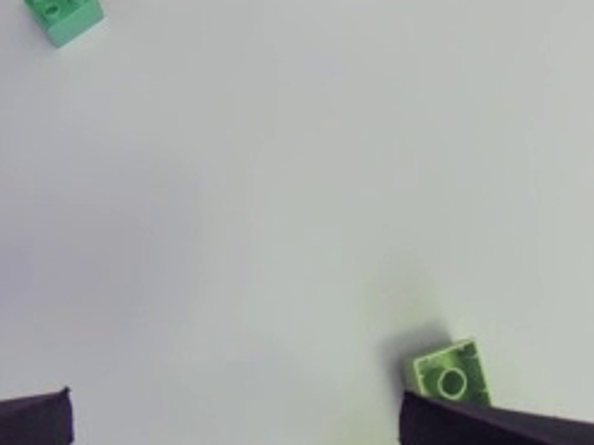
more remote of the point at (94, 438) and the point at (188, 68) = The point at (188, 68).
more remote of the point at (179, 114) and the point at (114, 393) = The point at (179, 114).
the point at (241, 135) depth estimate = 26.2 cm.
